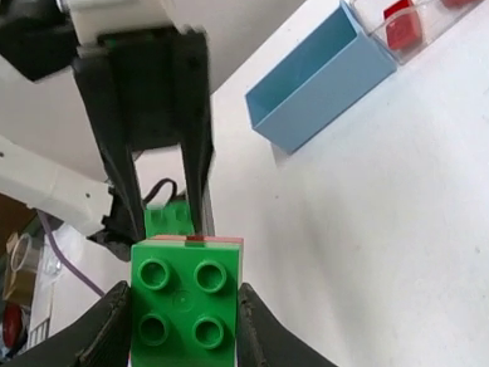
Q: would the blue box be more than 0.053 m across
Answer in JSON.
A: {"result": true}
